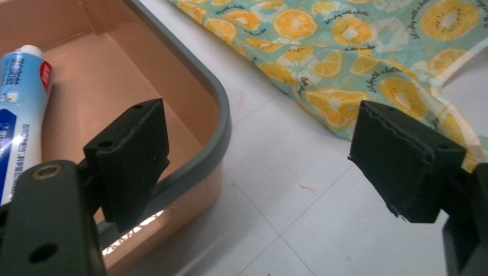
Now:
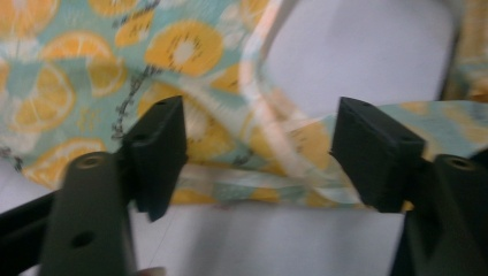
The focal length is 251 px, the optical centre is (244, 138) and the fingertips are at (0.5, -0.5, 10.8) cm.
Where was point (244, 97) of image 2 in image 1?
[438, 100]
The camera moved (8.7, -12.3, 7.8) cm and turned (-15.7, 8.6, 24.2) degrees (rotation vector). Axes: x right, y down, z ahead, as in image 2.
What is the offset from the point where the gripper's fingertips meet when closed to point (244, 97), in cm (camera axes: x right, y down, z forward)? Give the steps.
Same point in image 1: (438, 100)
Lens distortion: small
With the camera's turn undone = (438, 100) rotated by (15.7, -8.6, -24.2) degrees = (357, -40)
Shift in y = -40 - 97 = -137 px
Pixels from centre = -40 - 138 = -178 px
Depth = (focal length × move down - pixels from centre × move ahead) / shift = (251 × (-12.3) - (-178) × 7.8) / (-137) = (-3087.3 - (-1388.4)) / (-137) = -1698.9 / (-137) = 12.4 cm
Right of the camera = (x - centre x) × depth / focal length = (244 - 244) × 12.4 / 251 = 0.0 cm
Down from the camera = (y - centre y) × depth / focal length = (97 - 138) × 12.4 / 251 = -2.0 cm
Offset = (right, down, depth) - fingertips = (0.0, -2.0, 12.4) - (0.5, -0.5, 10.8) = (-0.5, -1.5, 1.6) cm
Between the fingers? no
